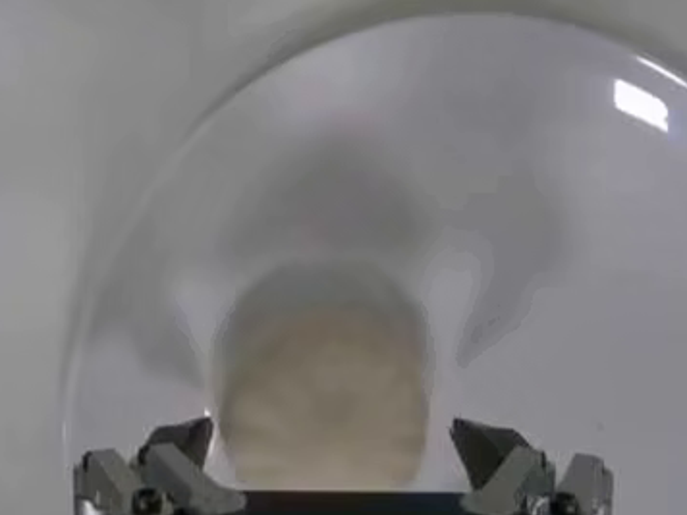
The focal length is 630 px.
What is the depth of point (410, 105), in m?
0.242
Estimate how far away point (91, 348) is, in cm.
23.1
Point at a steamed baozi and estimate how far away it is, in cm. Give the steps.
Pixel: (321, 392)
Opposite edges: (222, 399), (425, 399)
Apparent size = 425 - 222 = 203 px
Physical size ~ 8.2 cm
Depth = focal length * physical size / apparent size = 630 * 8.2 / 203 = 25.4 cm
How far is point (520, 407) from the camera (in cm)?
26.2
